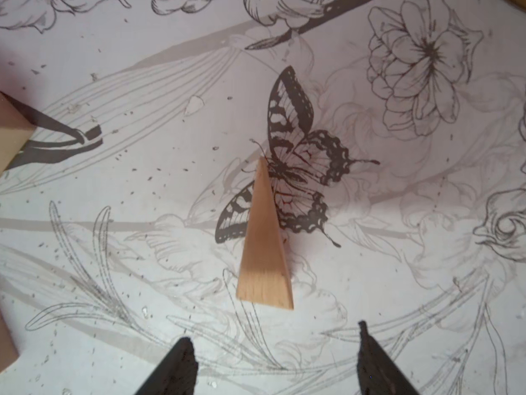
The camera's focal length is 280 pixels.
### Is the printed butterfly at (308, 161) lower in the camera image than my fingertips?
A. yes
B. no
B

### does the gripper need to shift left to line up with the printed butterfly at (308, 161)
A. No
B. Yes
A

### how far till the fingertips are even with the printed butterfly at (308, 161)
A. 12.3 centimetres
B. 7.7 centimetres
B

